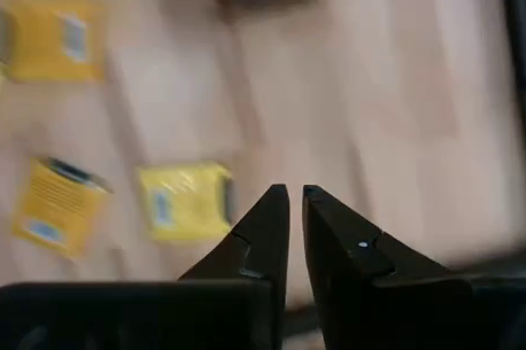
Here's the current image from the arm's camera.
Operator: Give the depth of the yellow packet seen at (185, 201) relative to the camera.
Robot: About 31.6 cm
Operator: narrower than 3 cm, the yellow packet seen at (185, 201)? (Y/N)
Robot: N
